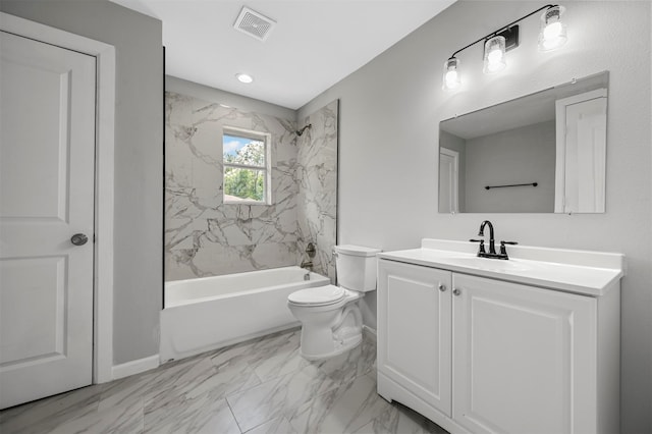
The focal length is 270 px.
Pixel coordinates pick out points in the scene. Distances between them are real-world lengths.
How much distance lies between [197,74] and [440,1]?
2285mm

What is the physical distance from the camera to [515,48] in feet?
4.97

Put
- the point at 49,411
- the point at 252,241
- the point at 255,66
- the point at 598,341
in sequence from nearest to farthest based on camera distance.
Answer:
the point at 598,341 → the point at 49,411 → the point at 255,66 → the point at 252,241

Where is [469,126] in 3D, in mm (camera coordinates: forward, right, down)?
(1737, 923, -581)

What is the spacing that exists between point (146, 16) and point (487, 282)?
2.72 m

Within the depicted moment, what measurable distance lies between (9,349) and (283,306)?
172cm

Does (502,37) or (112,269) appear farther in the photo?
(112,269)

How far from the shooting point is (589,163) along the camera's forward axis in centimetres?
128

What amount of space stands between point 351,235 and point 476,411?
1704 mm

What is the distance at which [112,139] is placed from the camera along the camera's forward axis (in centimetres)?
179

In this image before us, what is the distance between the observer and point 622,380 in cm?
120

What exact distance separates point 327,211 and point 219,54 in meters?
1.79

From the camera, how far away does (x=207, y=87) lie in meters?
2.98

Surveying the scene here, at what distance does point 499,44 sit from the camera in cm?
152

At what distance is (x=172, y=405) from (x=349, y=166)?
7.47ft

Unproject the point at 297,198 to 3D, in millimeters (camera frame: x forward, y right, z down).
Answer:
(3588, -373, -251)

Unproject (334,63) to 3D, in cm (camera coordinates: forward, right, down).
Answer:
(253, 8, -144)

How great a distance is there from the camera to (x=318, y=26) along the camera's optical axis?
80.4 inches

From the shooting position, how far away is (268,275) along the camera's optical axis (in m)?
3.23

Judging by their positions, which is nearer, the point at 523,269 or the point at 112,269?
the point at 523,269

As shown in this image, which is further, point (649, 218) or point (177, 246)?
point (177, 246)

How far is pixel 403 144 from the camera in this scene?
2164mm

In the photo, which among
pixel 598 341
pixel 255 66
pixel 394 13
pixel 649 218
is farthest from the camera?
pixel 255 66
